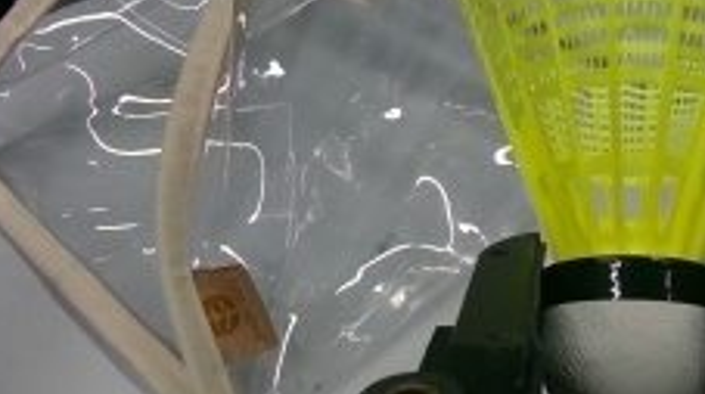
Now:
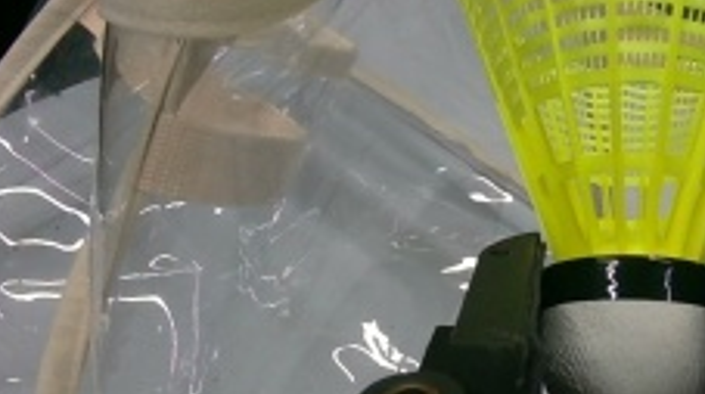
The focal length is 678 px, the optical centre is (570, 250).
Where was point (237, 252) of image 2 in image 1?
[320, 107]
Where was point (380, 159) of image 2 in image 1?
[450, 33]
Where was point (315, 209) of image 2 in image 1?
[391, 73]
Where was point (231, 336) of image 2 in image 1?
[322, 175]
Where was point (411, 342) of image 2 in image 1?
[503, 178]
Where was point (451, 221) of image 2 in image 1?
hidden
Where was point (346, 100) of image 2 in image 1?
out of view
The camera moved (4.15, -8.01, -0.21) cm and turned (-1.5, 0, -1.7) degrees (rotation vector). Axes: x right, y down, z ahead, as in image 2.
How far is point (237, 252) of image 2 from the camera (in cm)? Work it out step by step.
Same point in image 1: (320, 107)
Lens distortion: small
Without the rotation = (320, 107) rotated by (1.5, 0, 1.7) degrees = (323, 81)
Parallax in y = 81 - 252 = -171 px
Pixels from centre = 81 - 250 = -169 px
Depth = (focal length * move down - pixels from centre * move ahead) / parallax = (678 * (-8.01) - (-169) * (-0.21)) / (-171) = (-5430.78 - 35.49) / (-171) = -5466.27 / (-171) = 32.0 cm
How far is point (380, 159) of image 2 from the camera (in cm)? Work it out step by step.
Same point in image 1: (450, 33)
Lens distortion: small
Without the rotation = (450, 33) rotated by (1.5, 0, 1.7) degrees = (456, 10)
Parallax in y = 10 - 159 = -149 px
Pixels from centre = 10 - 250 = -240 px
Depth = (focal length * move down - pixels from centre * move ahead) / parallax = (678 * (-8.01) - (-240) * (-0.21)) / (-149) = (-5430.78 - 50.4) / (-149) = -5481.18 / (-149) = 36.8 cm
